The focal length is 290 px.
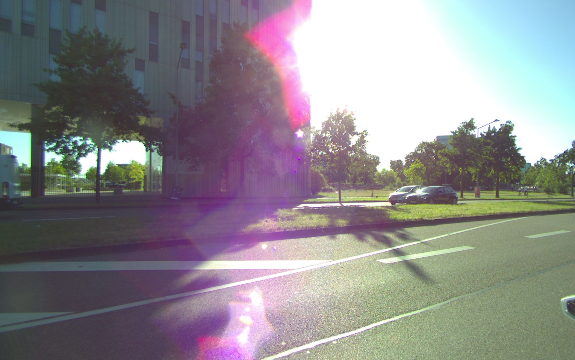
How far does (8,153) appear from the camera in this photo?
11474mm

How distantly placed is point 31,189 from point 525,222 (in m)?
19.1

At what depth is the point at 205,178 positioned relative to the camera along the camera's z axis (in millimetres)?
28909

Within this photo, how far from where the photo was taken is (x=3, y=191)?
1135cm

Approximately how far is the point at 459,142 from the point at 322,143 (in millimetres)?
21877

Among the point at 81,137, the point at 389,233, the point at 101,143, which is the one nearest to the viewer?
the point at 389,233

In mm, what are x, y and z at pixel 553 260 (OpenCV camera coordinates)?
(5209, 1483, 5830)

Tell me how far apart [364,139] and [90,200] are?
23839 millimetres

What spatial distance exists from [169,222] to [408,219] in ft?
25.8

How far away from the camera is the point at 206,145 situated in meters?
21.7

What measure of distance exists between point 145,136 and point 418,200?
18.0 meters

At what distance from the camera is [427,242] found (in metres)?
7.05

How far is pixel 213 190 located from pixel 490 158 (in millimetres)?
41159

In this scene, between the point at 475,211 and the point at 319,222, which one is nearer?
the point at 319,222

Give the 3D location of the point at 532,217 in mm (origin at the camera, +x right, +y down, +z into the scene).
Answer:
(10276, 1441, 12475)

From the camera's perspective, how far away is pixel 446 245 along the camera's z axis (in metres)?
6.81

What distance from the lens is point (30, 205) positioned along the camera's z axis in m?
11.8

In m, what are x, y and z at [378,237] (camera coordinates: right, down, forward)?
(2.29, 1.36, 7.62)

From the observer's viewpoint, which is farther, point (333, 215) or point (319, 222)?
point (333, 215)

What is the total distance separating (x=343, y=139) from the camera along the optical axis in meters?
27.4

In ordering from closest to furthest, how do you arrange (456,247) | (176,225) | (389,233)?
(456,247)
(176,225)
(389,233)

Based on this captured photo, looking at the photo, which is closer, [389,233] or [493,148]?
[389,233]

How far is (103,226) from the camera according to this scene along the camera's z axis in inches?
282
